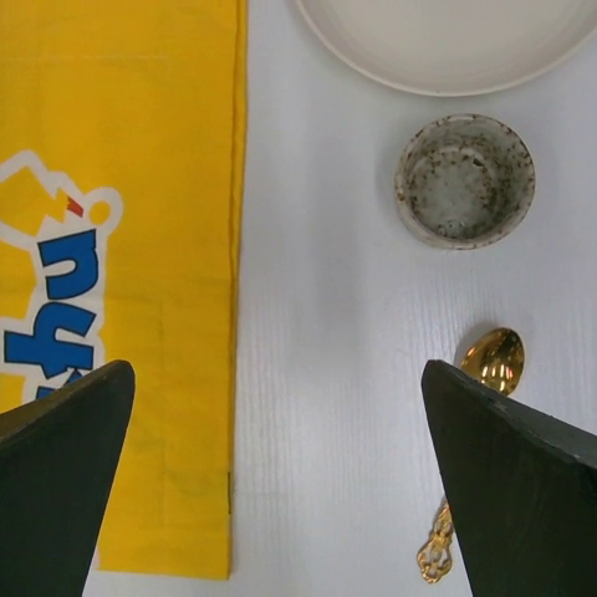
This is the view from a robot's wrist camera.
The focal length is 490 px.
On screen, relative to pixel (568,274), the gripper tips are lower.
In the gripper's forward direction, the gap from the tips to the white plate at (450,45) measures 8.8 inches.
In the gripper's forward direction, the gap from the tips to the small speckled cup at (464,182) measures 6.2 inches.
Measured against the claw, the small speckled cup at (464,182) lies right.
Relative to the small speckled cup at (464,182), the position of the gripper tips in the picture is lower.
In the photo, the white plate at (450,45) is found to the right of the gripper.
